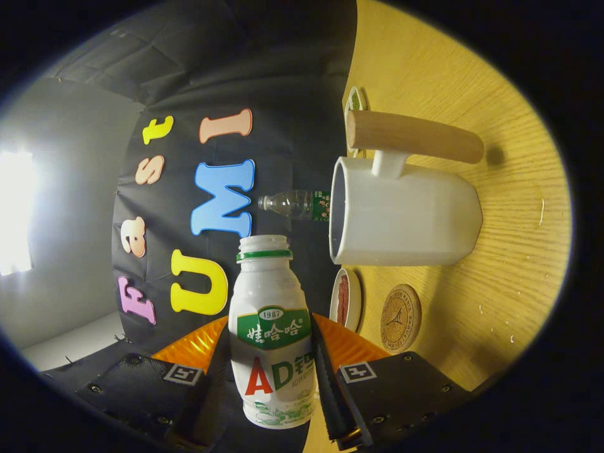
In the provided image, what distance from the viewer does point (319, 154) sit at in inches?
30.65

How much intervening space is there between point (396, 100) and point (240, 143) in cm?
72.6

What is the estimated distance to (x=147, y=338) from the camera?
77.9cm

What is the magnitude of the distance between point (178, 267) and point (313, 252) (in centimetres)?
60.8

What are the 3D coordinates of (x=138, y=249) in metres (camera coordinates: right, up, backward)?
(-0.840, -0.130, -0.821)

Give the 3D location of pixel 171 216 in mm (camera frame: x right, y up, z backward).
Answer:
(-597, 58, -815)

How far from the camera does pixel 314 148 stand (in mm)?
781

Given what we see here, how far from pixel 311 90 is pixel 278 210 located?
31.40 inches

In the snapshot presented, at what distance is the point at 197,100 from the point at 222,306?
119.4cm

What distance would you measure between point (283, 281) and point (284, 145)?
2.617ft

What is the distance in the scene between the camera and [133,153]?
2.779ft

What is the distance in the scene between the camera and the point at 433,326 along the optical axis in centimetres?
14.4

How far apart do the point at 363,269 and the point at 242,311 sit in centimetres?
34.3

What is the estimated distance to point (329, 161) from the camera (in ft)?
2.545

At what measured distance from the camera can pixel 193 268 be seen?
796mm

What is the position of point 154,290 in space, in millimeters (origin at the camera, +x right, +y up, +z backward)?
(-736, -370, -800)

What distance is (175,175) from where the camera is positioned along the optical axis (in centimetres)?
82.0

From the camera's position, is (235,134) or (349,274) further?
(235,134)

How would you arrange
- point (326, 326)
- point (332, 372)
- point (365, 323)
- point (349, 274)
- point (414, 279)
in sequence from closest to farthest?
point (332, 372) → point (326, 326) → point (414, 279) → point (365, 323) → point (349, 274)

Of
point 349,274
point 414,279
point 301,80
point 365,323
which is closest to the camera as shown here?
point 414,279

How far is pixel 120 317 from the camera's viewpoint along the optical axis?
806mm

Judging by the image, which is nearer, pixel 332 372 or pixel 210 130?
pixel 332 372

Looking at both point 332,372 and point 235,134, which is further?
point 235,134
